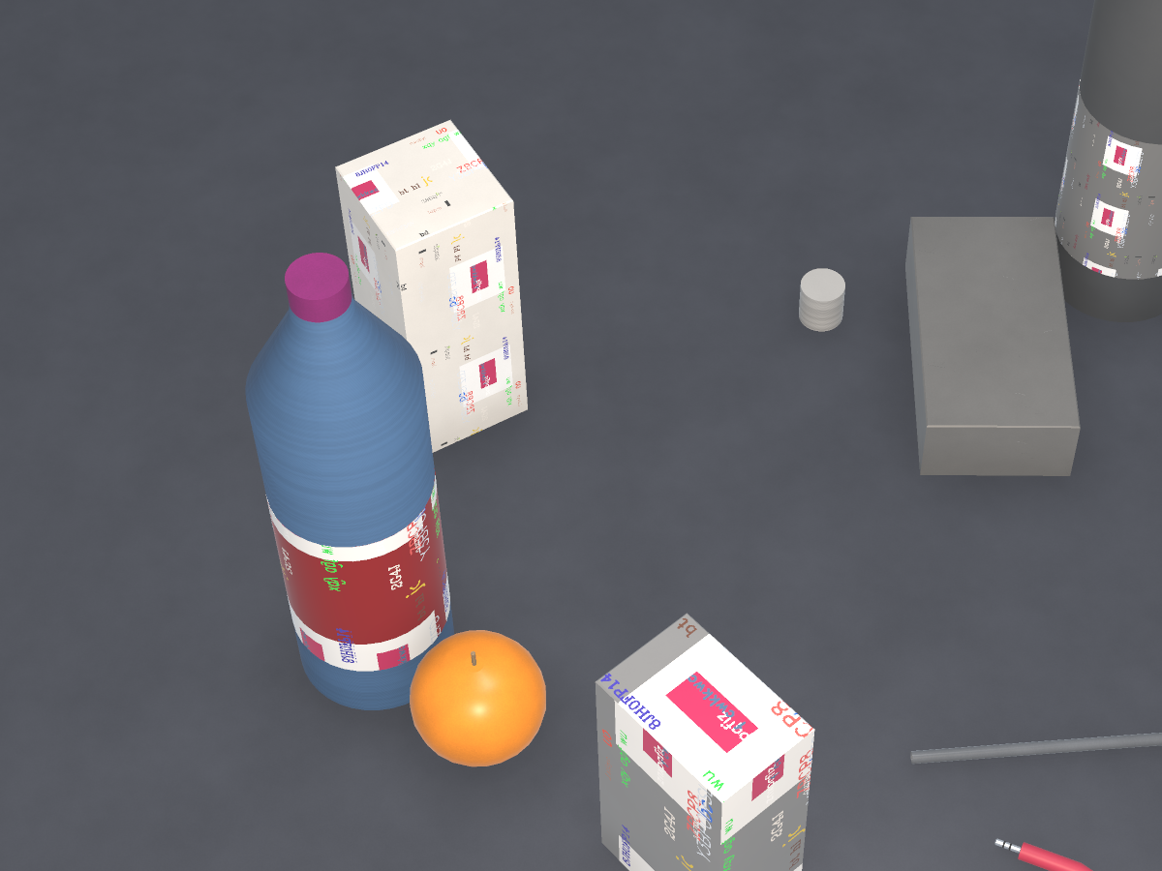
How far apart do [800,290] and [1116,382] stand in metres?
0.201

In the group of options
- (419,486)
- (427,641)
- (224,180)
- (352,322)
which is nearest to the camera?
(352,322)

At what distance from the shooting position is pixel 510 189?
1.608 meters

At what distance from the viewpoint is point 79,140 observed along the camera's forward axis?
1.647 meters

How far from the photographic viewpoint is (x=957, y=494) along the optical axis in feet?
4.732

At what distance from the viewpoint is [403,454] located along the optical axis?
3.949 ft

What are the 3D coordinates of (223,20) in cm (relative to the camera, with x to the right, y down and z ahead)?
(-25.2, -29.2, 171.8)

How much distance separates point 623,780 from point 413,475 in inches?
7.30

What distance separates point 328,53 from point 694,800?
0.727 meters

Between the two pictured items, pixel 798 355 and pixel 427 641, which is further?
pixel 798 355

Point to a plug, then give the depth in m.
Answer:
[1043,857], 1.281 m

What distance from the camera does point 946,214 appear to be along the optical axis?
1.583 m

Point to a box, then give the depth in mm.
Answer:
(990, 347), 1450 mm

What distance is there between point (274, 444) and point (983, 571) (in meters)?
0.446

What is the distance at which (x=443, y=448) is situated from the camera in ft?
4.836

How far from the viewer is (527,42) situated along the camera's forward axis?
1696 mm

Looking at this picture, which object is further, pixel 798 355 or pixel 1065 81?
pixel 1065 81

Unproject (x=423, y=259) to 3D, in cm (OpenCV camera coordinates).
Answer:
(-8.7, -9.7, 134.3)

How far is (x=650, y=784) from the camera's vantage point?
1.197 metres
